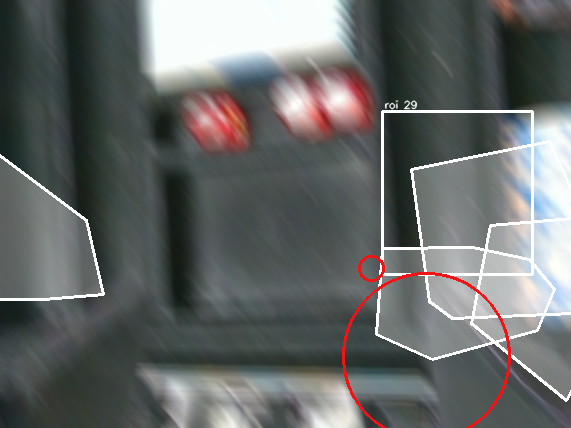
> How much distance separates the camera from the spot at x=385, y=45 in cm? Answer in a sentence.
The spot at x=385, y=45 lies at roughly 25.0 centimetres from the camera.
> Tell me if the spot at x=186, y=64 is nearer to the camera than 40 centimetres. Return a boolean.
True
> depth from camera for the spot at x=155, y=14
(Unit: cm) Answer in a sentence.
From the viewpoint of this photo, the spot at x=155, y=14 is 28.1 centimetres away.
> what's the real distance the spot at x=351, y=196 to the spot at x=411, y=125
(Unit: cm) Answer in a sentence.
distance from the spot at x=351, y=196 to the spot at x=411, y=125 is roughly 3.8 centimetres
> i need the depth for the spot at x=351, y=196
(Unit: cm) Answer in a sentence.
Along the camera's viewing axis, the spot at x=351, y=196 is 26.8 centimetres out.
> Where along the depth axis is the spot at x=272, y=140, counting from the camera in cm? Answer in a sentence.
The range from the camera to the spot at x=272, y=140 is 27.1 centimetres.
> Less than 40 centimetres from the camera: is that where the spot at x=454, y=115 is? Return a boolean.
True
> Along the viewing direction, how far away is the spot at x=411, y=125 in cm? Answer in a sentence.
The distance between the camera and the spot at x=411, y=125 comes out to 25.4 centimetres.
